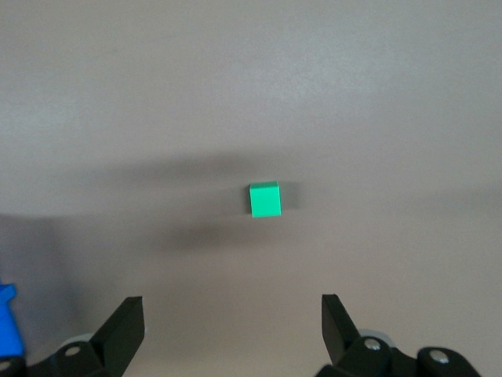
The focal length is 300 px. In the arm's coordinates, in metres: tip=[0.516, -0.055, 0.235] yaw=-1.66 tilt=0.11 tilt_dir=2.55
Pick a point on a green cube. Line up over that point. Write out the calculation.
Green cube: at (263, 192)
Where the gripper would land: (251, 200)
Error right in the picture: about 0.015 m
Error up in the picture: about 0.009 m
Picture right, in the arm's axes = (cos(yaw), sin(yaw)) = (cos(-1.66), sin(-1.66)) = (-0.089, -0.996)
Picture up, in the arm's axes = (-sin(yaw), cos(yaw)) = (0.996, -0.089)
Move = error right * picture right + error up * picture up = 0.015 * (-0.089, -0.996) + 0.009 * (0.996, -0.089) = (0.008, -0.016) m
Target = tip + move = (0.516, -0.055) + (0.008, -0.016) = (0.524, -0.071) m
Length of the move = sqrt(0.008^2 + (-0.016)^2) = 0.018 m
Lined up before the move (within 0.02 m)? 0.018 < 0.02, so yes
